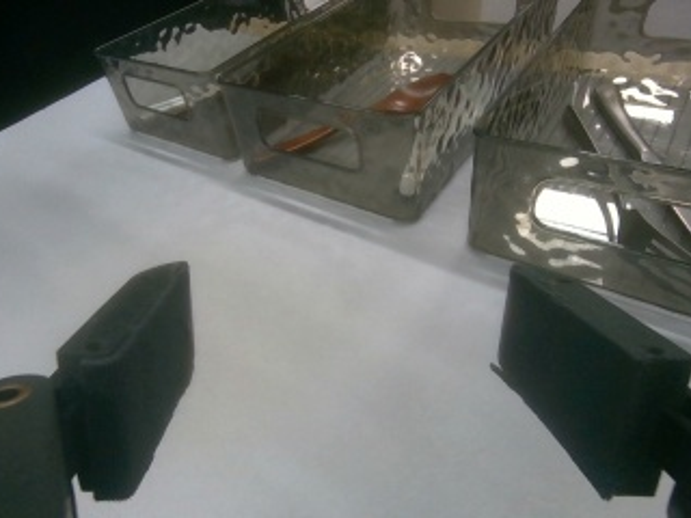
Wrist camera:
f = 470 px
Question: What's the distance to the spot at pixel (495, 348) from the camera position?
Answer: 0.235 meters.

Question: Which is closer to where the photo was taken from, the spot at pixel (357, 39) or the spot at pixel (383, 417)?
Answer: The spot at pixel (383, 417).

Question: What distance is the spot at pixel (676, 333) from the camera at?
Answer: 0.232 meters.

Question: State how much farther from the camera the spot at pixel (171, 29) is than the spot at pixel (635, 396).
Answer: 0.383 meters.

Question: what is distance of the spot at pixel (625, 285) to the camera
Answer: 0.242 meters.

